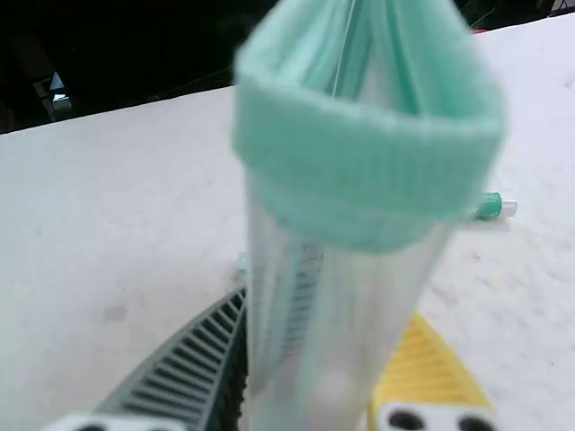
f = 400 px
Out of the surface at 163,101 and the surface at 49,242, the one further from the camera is the surface at 163,101.
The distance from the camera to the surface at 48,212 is 34.6 cm.
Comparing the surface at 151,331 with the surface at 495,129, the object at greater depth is the surface at 495,129.
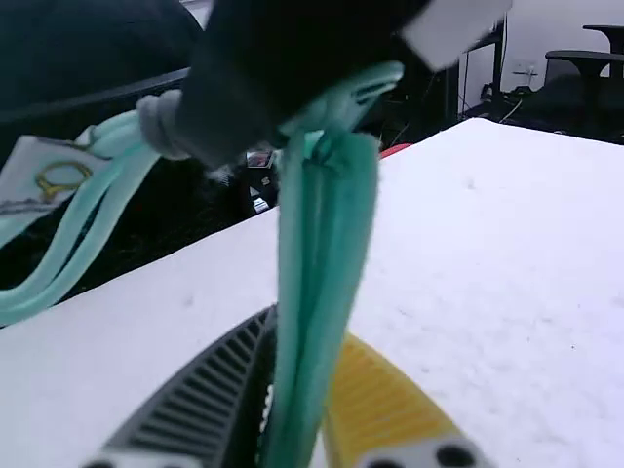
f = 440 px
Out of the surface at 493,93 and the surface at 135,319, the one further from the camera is the surface at 493,93.
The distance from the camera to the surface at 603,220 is 48.1 cm.
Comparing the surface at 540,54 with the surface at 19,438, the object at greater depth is the surface at 540,54.
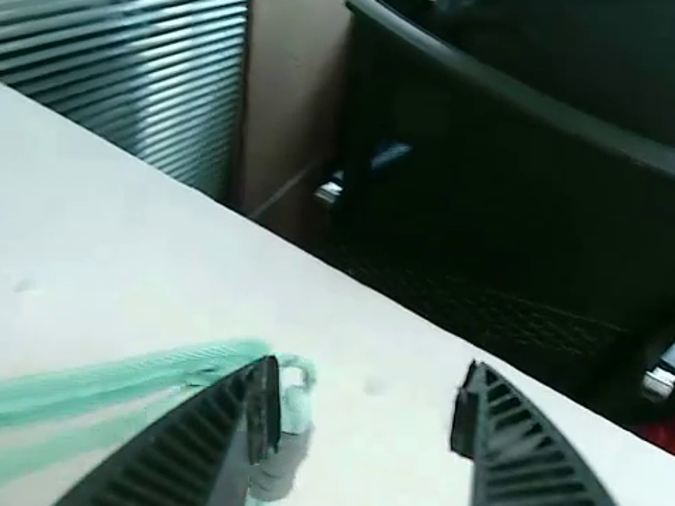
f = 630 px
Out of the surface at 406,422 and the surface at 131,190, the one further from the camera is the surface at 131,190.
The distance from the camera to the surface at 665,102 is 67.4 cm.
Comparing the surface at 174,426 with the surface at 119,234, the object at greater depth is the surface at 119,234.
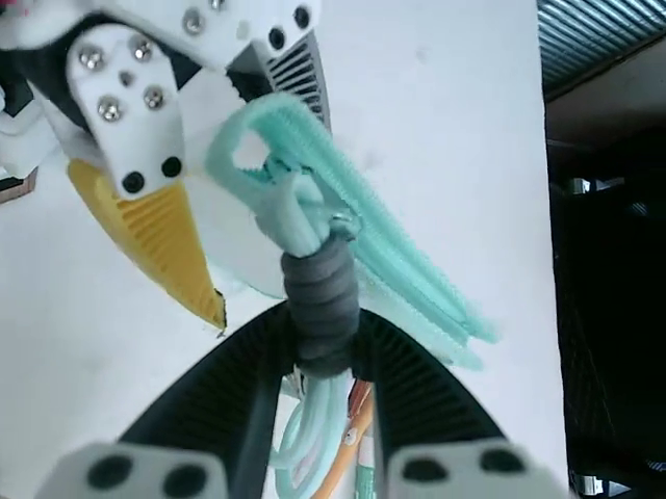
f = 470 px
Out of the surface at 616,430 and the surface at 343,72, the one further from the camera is the surface at 616,430.
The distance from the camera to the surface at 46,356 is 26.3 cm.
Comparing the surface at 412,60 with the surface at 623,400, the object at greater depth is the surface at 623,400.
